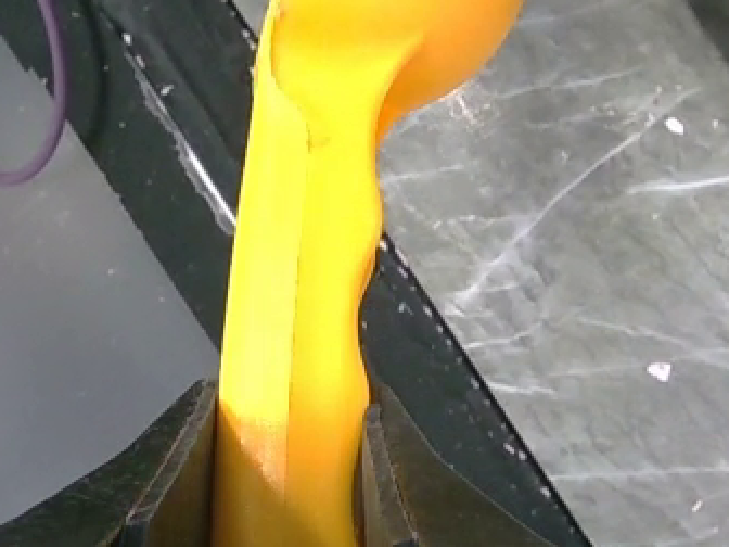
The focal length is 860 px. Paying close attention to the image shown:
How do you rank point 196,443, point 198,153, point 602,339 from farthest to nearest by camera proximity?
point 198,153 > point 602,339 > point 196,443

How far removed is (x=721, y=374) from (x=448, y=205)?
0.141 metres

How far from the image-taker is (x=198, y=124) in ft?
1.450

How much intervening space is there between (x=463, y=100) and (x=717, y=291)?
0.137 metres

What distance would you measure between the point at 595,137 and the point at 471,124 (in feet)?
0.180

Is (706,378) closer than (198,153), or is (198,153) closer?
(706,378)

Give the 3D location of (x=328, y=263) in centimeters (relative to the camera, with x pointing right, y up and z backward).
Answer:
(-0.6, 0.1, -13.0)

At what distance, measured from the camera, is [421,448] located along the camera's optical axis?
10.7cm

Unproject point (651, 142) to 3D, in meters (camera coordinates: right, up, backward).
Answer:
(0.120, 0.055, -0.365)

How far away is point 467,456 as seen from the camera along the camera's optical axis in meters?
0.424

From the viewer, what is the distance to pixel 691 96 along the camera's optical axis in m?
0.356

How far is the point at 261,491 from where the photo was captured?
119 millimetres

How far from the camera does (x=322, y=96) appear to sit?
5.40 inches

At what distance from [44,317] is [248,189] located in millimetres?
414

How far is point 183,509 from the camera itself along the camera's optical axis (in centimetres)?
9.8

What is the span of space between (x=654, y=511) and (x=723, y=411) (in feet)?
0.191

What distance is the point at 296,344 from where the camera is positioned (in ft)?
0.412

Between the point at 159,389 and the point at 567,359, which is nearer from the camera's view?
the point at 567,359

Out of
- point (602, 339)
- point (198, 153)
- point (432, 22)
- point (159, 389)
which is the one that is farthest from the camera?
point (159, 389)

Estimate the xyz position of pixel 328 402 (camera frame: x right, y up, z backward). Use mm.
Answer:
(-5, -19, -124)

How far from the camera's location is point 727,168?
0.356m

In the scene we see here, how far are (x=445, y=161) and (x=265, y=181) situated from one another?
0.898 feet

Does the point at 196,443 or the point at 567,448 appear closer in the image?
the point at 196,443
